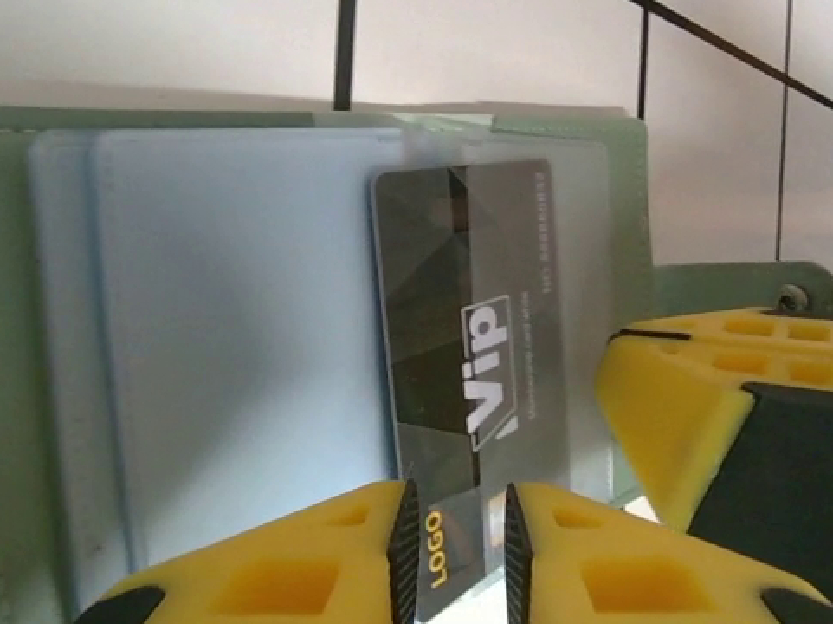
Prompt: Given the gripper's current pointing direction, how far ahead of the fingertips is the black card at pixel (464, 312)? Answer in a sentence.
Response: Counting only the direction the gripper points, the black card at pixel (464, 312) is ahead of the jaw tips by 5.1 centimeters.

